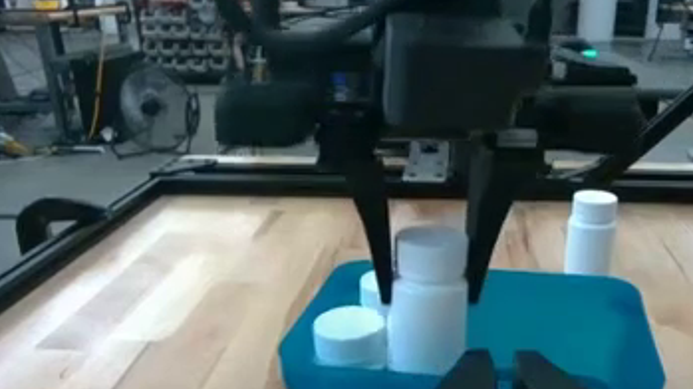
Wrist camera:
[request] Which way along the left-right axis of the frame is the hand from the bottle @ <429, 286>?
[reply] right
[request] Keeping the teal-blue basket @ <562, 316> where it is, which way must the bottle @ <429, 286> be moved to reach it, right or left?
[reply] right
